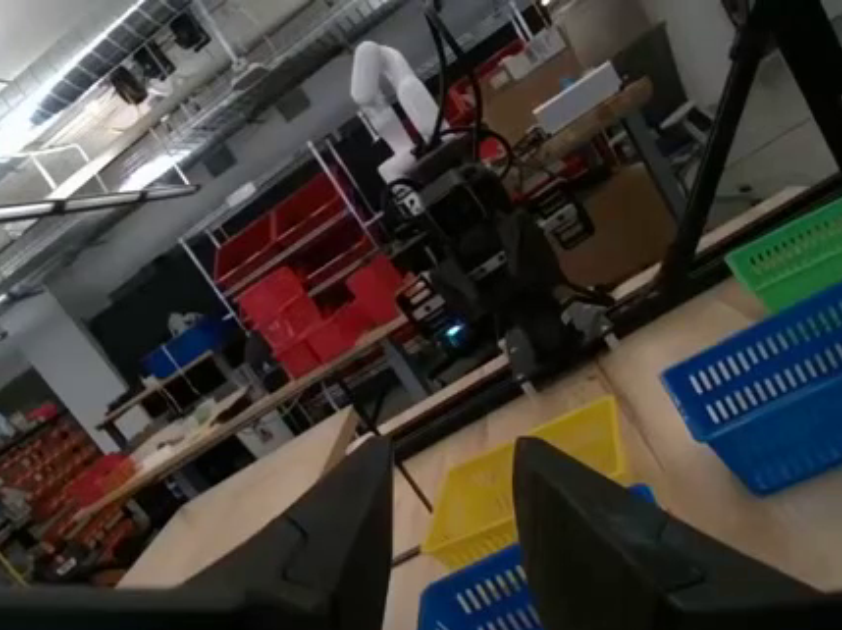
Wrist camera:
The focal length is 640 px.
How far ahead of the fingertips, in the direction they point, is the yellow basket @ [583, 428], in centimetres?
35.2 centimetres.
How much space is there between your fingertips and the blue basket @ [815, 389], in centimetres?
The gap is 31.5 centimetres.
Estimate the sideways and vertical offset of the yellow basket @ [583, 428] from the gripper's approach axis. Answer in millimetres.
Move the gripper 127 millimetres to the right and 165 millimetres down.
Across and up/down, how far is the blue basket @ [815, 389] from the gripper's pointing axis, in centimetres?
To center the blue basket @ [815, 389] on the tool axis, the gripper moves 21.1 centimetres to the right and 7.7 centimetres down.
